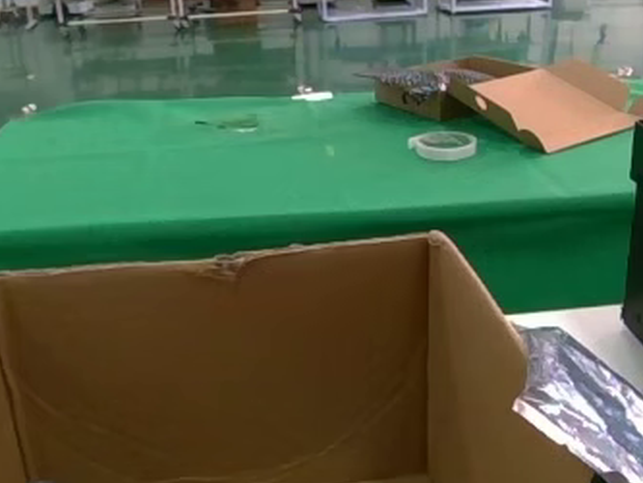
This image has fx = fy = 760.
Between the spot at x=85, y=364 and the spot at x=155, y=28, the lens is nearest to the spot at x=85, y=364.
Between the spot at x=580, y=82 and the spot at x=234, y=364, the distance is 998 mm.
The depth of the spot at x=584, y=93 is 1213 mm.
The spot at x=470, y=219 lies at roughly 899 mm from the camera.
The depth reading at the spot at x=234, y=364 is 416 mm.
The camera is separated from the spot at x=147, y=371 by 411 mm.
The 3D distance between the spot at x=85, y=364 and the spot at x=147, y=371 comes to 33 mm.
